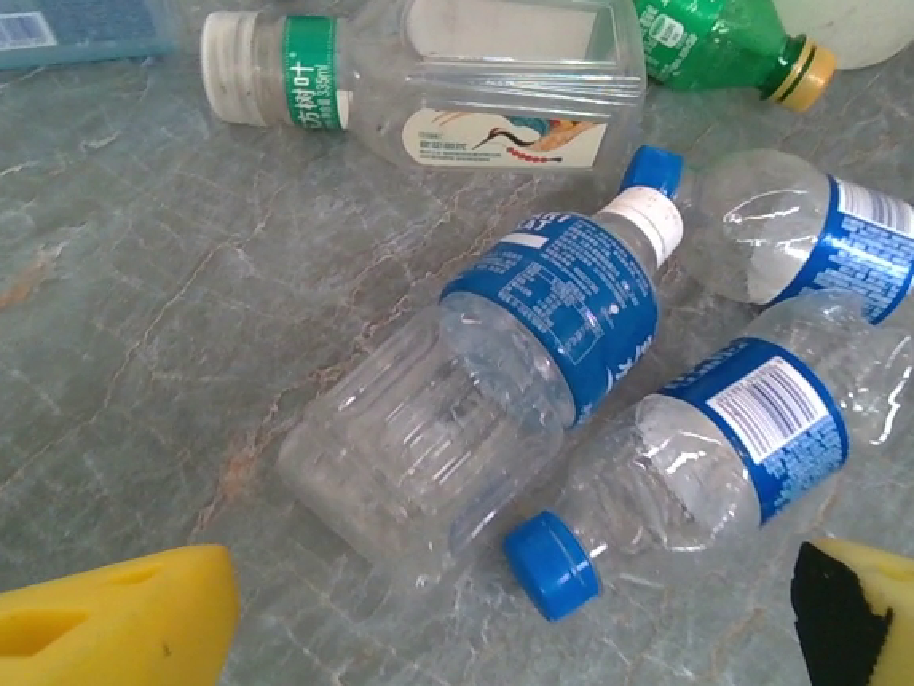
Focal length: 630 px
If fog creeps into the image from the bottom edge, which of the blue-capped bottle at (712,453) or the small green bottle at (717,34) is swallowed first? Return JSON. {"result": "the blue-capped bottle"}
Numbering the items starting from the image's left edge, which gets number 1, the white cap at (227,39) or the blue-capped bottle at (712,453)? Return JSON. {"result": "the white cap"}
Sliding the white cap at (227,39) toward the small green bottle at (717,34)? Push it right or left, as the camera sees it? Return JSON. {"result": "right"}
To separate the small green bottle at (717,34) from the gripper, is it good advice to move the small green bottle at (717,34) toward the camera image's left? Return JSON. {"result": "no"}
